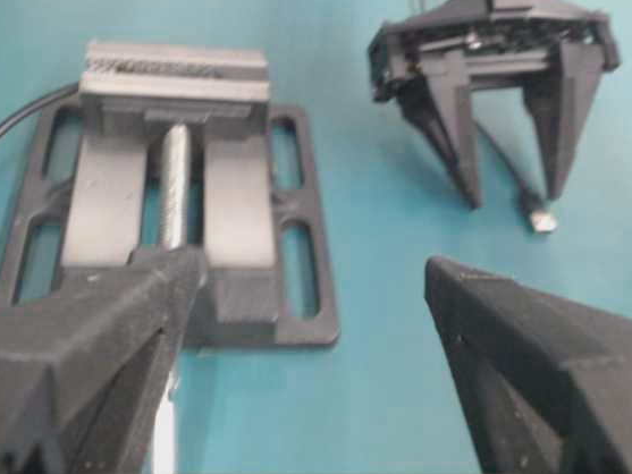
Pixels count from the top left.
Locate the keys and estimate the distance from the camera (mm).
No keys in view, so I can't say.
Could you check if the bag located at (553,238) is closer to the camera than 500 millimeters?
I can't see the bag here.
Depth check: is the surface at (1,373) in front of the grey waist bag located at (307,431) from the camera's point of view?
I can't spot any grey waist bag.
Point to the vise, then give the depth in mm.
(171,182), 364 millimeters
